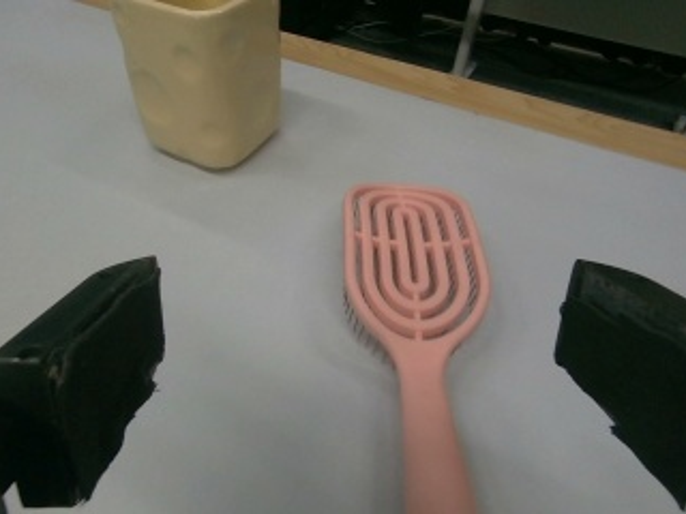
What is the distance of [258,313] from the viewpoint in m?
0.25

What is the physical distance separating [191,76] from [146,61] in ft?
0.11

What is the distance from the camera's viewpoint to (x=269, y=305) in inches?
10.00

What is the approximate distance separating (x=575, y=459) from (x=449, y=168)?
0.21 m

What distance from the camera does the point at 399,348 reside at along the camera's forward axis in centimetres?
21.6

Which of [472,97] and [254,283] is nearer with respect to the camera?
[254,283]

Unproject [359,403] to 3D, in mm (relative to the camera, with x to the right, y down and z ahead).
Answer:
(7, 69, 221)

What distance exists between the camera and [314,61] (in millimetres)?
490

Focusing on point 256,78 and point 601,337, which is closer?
point 601,337

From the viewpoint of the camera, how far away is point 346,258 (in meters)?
0.24

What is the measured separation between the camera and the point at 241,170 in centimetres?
32.9

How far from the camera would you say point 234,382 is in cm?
22.2

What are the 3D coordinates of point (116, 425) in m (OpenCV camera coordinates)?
(-0.037, 0.027, 0.073)

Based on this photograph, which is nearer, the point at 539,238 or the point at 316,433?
the point at 316,433

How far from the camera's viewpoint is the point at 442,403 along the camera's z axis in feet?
0.66

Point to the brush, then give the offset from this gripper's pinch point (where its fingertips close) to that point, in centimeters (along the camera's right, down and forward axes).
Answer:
[416, 290], offset (3.5, 1.0, 12.0)

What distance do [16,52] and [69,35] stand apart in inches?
2.16

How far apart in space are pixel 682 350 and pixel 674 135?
46.3cm
